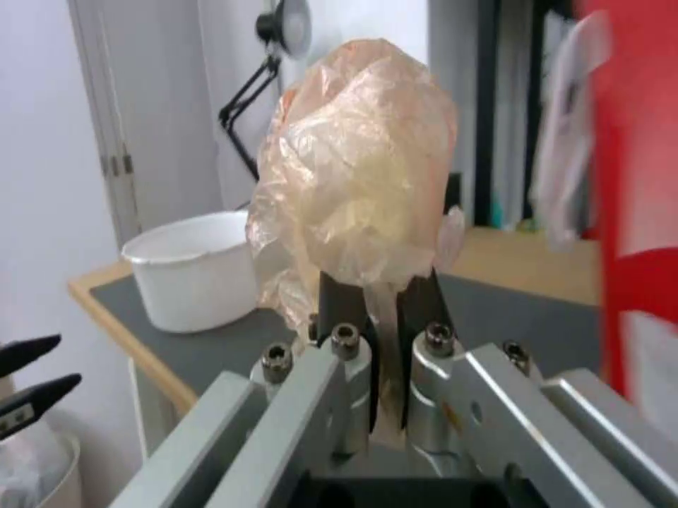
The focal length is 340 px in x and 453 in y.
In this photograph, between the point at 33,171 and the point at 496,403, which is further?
the point at 33,171

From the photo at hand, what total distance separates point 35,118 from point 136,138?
0.25 meters

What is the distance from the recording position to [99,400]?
3.627 feet

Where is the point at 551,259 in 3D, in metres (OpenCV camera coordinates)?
(0.396, 0.008, 0.639)

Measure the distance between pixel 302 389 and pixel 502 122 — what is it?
1260 mm

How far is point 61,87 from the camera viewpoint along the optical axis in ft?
3.03

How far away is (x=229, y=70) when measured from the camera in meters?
1.26

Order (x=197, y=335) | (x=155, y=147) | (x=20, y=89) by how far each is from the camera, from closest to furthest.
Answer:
(x=197, y=335) → (x=20, y=89) → (x=155, y=147)

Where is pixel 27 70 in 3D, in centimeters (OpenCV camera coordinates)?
(-82.7, -36.4, 90.4)

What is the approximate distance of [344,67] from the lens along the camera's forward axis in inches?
5.15

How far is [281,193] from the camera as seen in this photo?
0.13 metres

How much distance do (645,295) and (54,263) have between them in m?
1.29

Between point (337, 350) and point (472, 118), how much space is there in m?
1.06

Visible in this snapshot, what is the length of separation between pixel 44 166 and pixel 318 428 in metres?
1.22

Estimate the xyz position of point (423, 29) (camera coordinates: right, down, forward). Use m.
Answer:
(0.200, -0.404, 0.820)

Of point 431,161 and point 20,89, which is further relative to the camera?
point 20,89

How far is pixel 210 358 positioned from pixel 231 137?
0.72m

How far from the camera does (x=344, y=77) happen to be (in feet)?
0.42

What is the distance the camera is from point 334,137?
4.52 inches

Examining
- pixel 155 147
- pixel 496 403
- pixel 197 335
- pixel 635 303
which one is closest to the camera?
pixel 496 403

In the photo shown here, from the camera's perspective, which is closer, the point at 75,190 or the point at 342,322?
the point at 342,322

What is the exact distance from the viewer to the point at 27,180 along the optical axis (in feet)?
3.10

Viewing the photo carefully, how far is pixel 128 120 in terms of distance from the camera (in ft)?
3.57
